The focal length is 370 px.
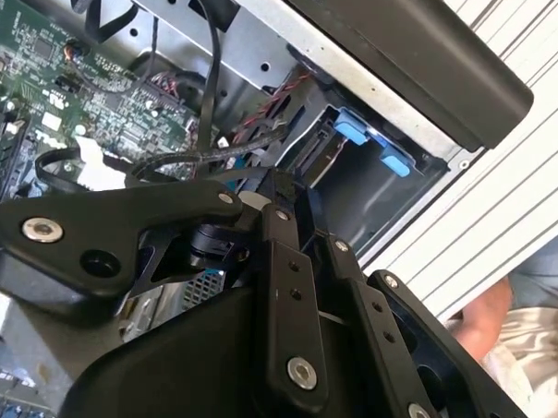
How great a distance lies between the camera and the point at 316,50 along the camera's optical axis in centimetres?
14.7

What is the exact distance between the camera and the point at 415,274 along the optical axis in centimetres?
43.8

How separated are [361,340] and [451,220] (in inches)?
14.23

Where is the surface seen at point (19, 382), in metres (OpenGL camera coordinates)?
(-0.242, -0.163, -0.336)

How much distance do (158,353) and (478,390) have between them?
7.2 cm

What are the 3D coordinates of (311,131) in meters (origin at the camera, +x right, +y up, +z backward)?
(0.016, 0.039, -0.183)

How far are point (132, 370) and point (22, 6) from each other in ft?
1.022

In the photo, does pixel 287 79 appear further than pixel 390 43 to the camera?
Yes

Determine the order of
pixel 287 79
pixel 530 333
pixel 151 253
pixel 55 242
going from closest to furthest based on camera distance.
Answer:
pixel 55 242, pixel 151 253, pixel 287 79, pixel 530 333

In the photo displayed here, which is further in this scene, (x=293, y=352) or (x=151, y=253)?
(x=151, y=253)

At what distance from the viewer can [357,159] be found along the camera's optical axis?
0.271 meters

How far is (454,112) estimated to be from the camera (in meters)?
0.162

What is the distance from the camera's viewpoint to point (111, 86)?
11.46 inches

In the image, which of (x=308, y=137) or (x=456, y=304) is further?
(x=456, y=304)

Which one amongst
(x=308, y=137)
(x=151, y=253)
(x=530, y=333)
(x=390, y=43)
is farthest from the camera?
(x=530, y=333)

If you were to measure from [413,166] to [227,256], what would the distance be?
12.4cm

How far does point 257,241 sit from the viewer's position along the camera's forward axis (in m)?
0.107

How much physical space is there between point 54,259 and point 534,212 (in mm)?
466

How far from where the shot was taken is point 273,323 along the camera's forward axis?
0.070 m

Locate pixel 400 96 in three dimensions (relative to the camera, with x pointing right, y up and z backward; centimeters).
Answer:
(5.3, 4.9, -15.9)

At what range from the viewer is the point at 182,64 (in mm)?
296

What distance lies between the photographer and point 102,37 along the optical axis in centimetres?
23.8

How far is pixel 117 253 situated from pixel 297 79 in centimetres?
18.1
